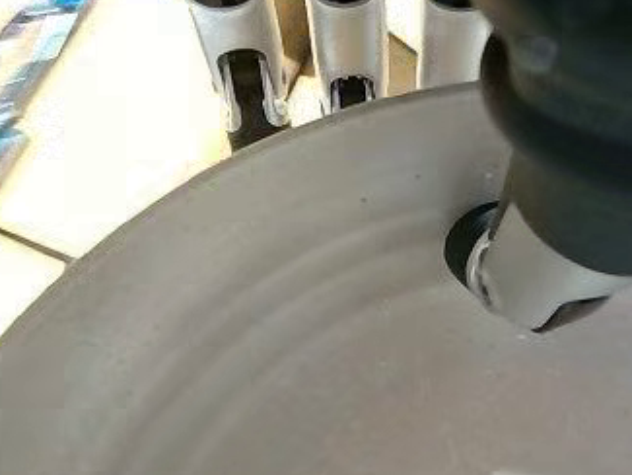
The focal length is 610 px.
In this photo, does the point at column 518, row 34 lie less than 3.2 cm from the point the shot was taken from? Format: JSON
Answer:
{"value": false}
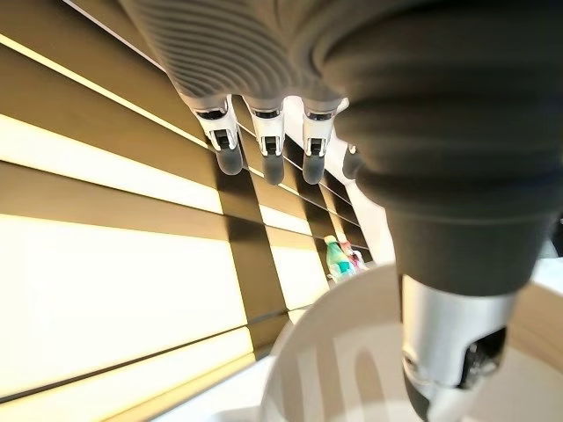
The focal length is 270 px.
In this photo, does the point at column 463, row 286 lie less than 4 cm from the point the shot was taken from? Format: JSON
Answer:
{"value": false}
